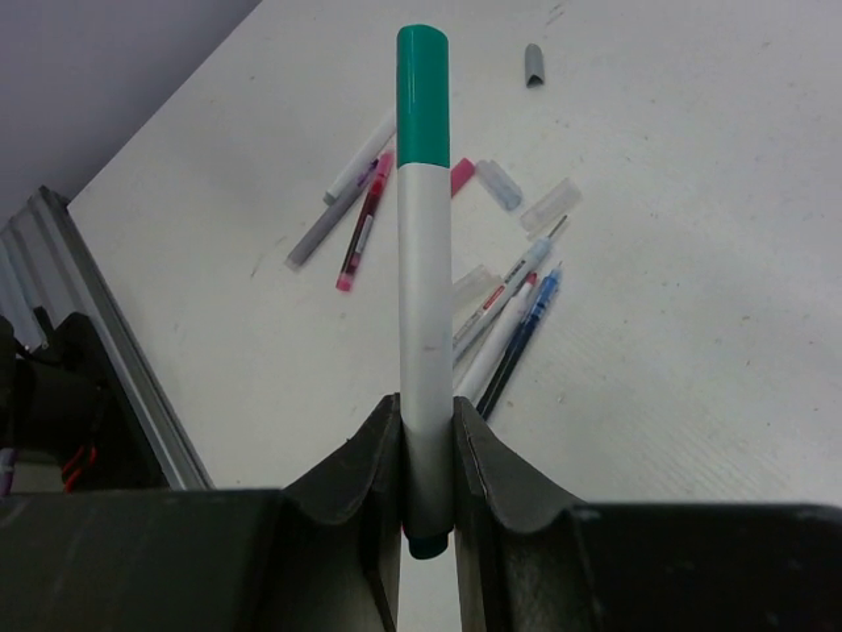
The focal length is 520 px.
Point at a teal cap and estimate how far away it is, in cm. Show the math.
Pixel: (422, 45)
Opposite edges: (396, 97), (447, 96)
Size in the image = √((447 - 396)² + (97 - 96)²) = 51 px
True size ≈ 1.2 cm
Distance from the camera = focal length · true size / size in the image = 520 · 1.2 / 51 = 12.2 cm
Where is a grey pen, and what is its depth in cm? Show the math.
Pixel: (351, 191)
Opposite edges: (290, 266), (376, 162)
Size in the image = √((376 - 290)² + (266 - 162)²) = 135 px
True size ≈ 10.3 cm
Distance from the camera = focal length · true size / size in the image = 520 · 10.3 / 135 = 39.7 cm
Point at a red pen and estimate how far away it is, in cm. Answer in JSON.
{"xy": [384, 167], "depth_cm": 38.6}
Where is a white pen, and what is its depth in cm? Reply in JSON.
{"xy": [478, 374], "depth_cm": 30.5}
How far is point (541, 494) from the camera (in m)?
0.078
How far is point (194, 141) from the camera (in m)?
0.489
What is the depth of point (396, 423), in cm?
11.7
